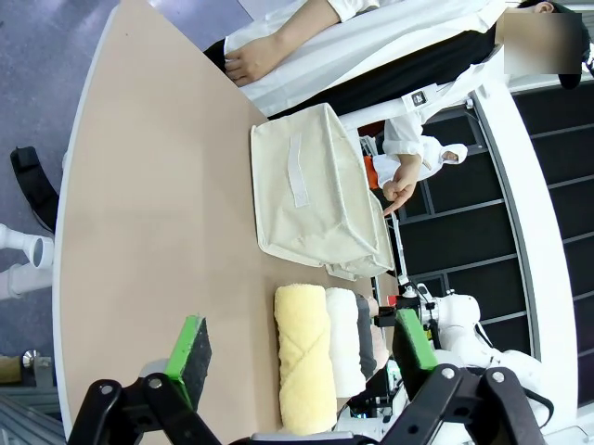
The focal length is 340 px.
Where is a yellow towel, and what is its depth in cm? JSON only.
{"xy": [302, 390], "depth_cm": 42.3}
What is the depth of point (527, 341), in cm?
322.4
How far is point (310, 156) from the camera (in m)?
0.49
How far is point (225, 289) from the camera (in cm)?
39.0
